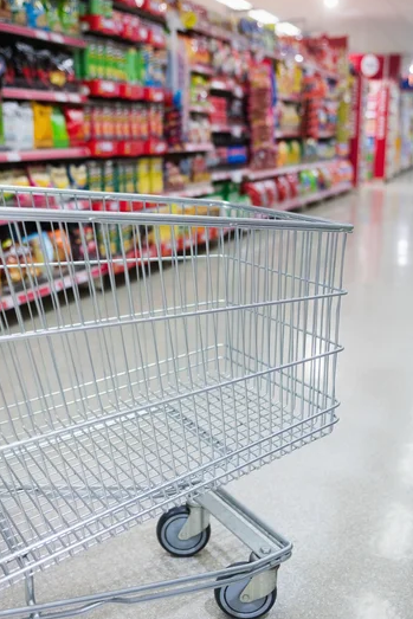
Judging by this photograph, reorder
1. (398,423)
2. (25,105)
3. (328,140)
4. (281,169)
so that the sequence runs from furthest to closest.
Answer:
(328,140), (281,169), (25,105), (398,423)

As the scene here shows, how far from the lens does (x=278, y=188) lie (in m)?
8.30

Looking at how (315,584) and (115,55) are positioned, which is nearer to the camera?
(315,584)

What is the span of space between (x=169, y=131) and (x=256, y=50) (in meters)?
2.43

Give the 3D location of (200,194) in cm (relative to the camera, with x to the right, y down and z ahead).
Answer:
(-6, -121, 645)

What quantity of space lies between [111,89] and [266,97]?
346 cm

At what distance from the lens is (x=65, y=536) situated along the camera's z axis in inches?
52.4

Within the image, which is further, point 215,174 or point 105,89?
point 215,174

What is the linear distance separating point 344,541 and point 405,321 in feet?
7.84

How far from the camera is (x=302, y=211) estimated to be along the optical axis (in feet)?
31.6

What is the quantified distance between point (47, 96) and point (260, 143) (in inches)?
161

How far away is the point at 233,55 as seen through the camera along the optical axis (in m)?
6.78

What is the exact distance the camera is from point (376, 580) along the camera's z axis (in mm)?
1713

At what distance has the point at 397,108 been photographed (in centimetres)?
1716

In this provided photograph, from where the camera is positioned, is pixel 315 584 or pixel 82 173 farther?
pixel 82 173

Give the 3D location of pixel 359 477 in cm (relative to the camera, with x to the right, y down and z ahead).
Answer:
(55, 61, 222)

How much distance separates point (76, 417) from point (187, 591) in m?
0.95

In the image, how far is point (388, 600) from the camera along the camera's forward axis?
1.64m

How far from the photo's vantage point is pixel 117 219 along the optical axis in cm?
118

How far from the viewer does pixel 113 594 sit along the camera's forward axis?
52.2 inches

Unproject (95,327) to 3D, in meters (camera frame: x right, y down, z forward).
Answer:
(-0.23, 0.04, 1.24)

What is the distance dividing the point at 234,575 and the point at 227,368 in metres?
0.68

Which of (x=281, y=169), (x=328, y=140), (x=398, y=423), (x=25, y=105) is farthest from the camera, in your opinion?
(x=328, y=140)
